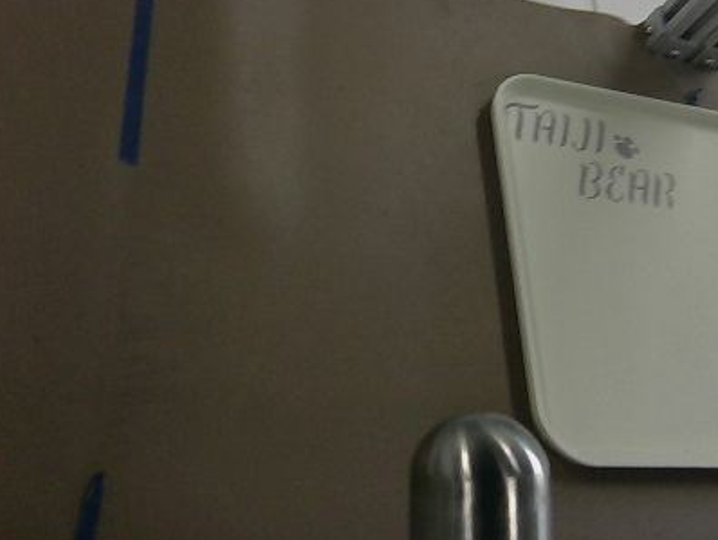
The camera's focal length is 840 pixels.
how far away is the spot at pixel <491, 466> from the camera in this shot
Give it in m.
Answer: 0.135
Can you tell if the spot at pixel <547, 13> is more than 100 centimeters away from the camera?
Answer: No
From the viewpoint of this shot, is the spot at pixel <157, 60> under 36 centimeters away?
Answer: No
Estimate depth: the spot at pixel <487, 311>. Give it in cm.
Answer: 50.1
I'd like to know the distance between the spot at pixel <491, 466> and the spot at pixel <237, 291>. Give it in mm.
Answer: 332
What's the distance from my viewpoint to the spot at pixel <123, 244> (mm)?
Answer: 447
